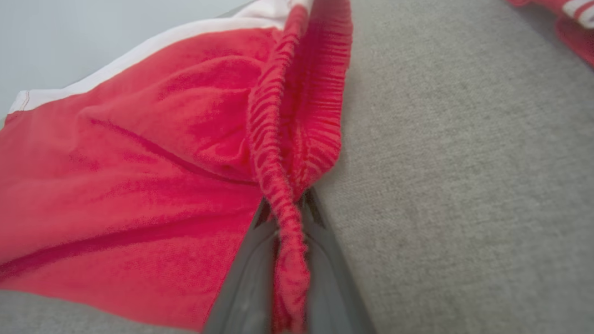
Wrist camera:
<question>What's the depth of the spot at [456, 329] in this frame (meters)? Return JSON.</question>
<answer>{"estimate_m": 0.068}</answer>
<question>how much behind the spot at [556, 145] is the spot at [46, 196]
I need it in meters. Return JSON.</question>
<answer>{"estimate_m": 0.049}</answer>
<question>Which is at a greater distance from the camera, the spot at [540, 49] or the spot at [416, 292]? Return JSON.</question>
<answer>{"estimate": "spot at [540, 49]"}</answer>
<question>What's the depth of the spot at [529, 146] in this frame (meters)? Return JSON.</question>
<answer>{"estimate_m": 0.083}</answer>
<question>Is distance camera to the spot at [535, 97] smaller than 0.2 m? Return JSON.</question>
<answer>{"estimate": true}</answer>
